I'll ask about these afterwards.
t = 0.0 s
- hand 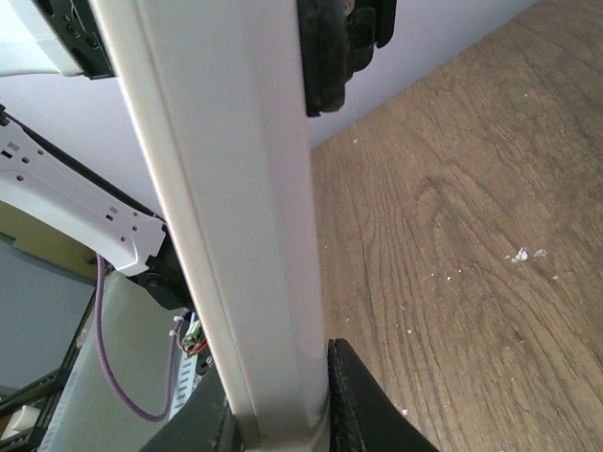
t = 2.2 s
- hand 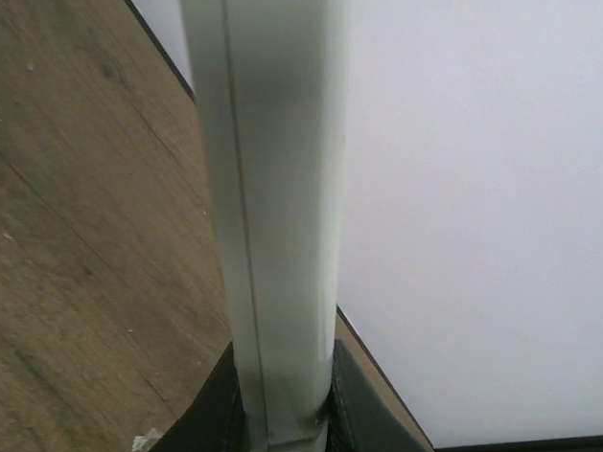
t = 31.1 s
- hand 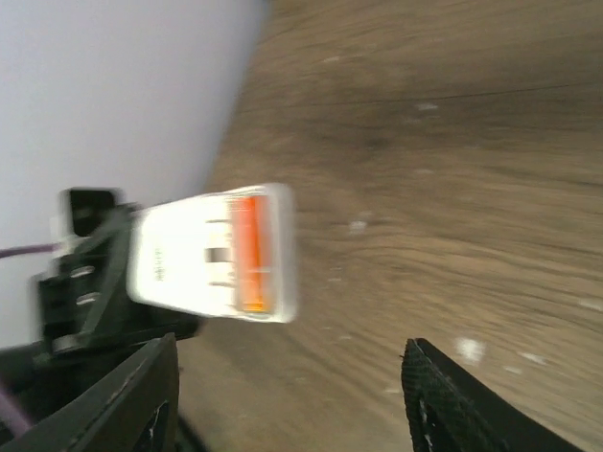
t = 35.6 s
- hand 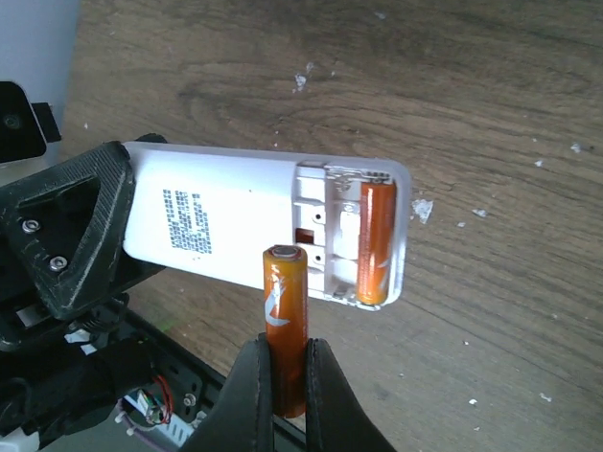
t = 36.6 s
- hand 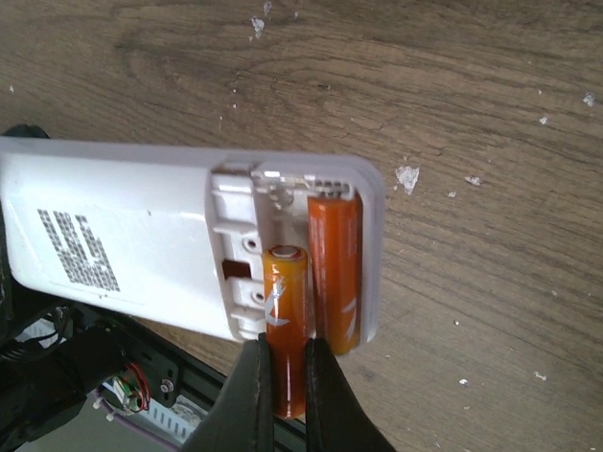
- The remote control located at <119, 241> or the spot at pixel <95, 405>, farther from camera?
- The spot at pixel <95, 405>
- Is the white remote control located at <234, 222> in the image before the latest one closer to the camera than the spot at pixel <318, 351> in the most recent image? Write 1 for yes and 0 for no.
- 0
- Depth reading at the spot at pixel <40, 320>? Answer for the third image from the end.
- 0.227 m
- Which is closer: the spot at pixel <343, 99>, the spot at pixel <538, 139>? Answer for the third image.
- The spot at pixel <538, 139>
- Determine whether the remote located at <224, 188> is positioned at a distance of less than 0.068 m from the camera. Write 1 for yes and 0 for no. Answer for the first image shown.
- 1
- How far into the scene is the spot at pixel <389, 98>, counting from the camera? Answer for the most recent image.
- 0.260 m
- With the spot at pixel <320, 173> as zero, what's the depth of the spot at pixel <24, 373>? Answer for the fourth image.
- 0.131 m
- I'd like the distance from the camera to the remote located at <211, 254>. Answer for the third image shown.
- 0.156 m
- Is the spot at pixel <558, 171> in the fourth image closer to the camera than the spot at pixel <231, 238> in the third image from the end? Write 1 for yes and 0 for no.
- 0
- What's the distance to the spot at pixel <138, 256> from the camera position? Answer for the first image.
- 0.417 m
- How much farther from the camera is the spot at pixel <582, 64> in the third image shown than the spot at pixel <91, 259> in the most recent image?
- 0.184 m
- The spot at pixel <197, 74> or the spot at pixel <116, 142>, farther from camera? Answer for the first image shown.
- The spot at pixel <116, 142>
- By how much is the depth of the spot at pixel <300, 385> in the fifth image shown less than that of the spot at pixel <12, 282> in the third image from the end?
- 0.465 m
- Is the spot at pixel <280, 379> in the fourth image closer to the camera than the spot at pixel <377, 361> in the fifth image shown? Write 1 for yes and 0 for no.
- 1
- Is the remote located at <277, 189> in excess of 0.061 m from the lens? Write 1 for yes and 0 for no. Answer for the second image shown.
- 0
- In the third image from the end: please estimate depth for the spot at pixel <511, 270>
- 0.286 m
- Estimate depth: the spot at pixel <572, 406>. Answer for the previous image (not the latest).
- 0.275 m
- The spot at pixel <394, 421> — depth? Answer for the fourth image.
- 0.339 m
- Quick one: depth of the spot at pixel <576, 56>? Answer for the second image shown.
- 0.353 m
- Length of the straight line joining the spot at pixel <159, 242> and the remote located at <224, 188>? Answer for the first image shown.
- 0.427 m
